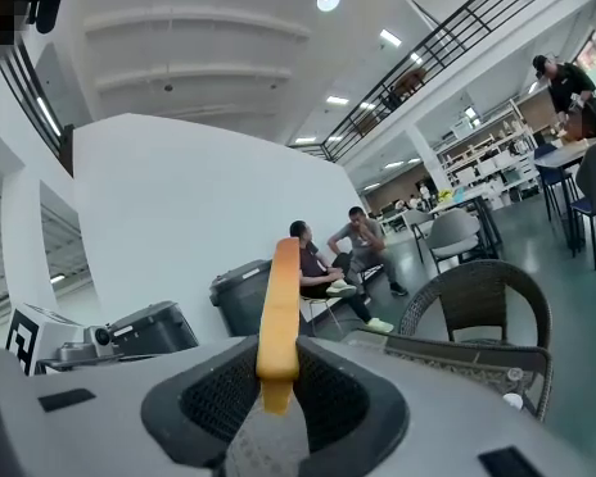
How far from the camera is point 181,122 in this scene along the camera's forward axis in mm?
2066

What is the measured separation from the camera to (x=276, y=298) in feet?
0.383

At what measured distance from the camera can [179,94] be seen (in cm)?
378.7

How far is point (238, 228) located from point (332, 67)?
5473 millimetres

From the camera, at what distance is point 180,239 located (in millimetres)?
1680

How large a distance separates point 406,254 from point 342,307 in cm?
196.5

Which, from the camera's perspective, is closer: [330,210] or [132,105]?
[330,210]

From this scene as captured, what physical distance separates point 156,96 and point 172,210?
4.343 m

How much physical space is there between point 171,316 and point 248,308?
528 mm

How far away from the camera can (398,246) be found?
453.4 cm

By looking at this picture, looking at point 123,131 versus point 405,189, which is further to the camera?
point 405,189

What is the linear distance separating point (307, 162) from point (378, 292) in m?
2.171

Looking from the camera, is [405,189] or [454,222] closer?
[454,222]

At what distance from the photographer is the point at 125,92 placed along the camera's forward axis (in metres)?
2.872

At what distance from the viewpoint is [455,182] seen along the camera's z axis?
3530 mm

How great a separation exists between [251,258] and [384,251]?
4.942ft

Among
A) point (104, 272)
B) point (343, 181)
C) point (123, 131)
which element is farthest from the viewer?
point (343, 181)

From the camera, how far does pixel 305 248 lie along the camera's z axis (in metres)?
2.027

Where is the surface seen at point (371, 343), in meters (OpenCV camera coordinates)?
(0.244, 0.335, 0.571)

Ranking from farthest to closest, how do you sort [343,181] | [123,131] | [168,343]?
1. [343,181]
2. [123,131]
3. [168,343]

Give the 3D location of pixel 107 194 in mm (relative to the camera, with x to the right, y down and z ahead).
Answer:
(-1880, -458, 1390)

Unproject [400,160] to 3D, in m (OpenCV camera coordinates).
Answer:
(3.668, -2.752, 6.371)

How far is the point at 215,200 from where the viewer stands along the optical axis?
197.8cm
